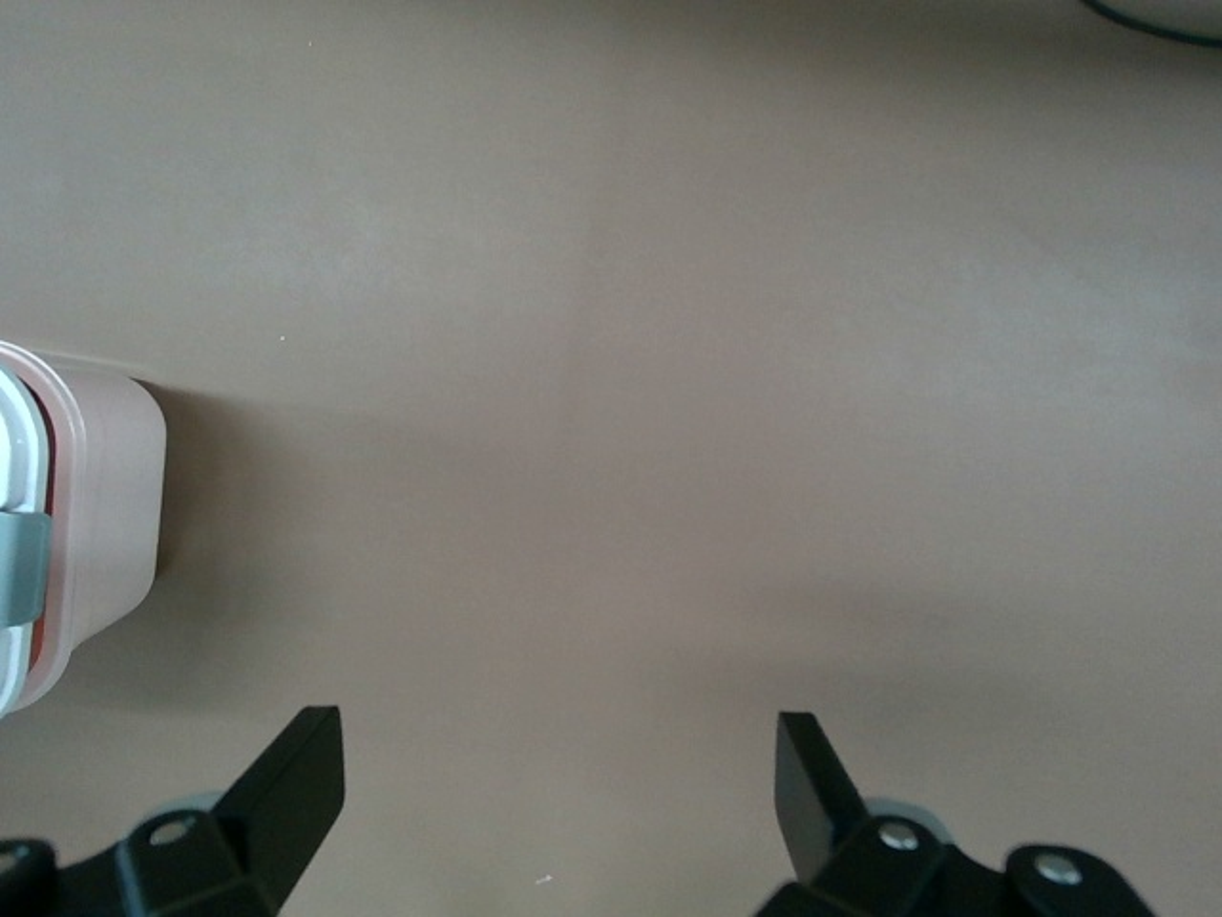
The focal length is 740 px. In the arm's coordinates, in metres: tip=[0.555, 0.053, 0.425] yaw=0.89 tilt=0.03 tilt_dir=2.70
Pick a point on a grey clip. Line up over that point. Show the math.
Grey clip: at (16, 564)
Going straight down, the gripper lands at: (601, 490)
Offset right in the picture: about -0.342 m
Offset up in the picture: about -0.017 m
Picture right, in the arm's axes = (cos(yaw), sin(yaw)) = (cos(0.89), sin(0.89)) = (0.629, 0.777)
Picture up, in the arm's axes = (-sin(yaw), cos(yaw)) = (-0.777, 0.629)
Move = offset right * picture right + offset up * picture up = -0.342 * (0.629, 0.777) + (-0.017) * (-0.777, 0.629) = (-0.202, -0.276) m
New position = tip + move = (0.555, 0.053) + (-0.202, -0.276) = (0.353, -0.223) m
Length of the move = sqrt((-0.202)^2 + (-0.276)^2) = 0.342 m
Lined up already (within 0.02 m)? 0.342 >= 0.02, so no
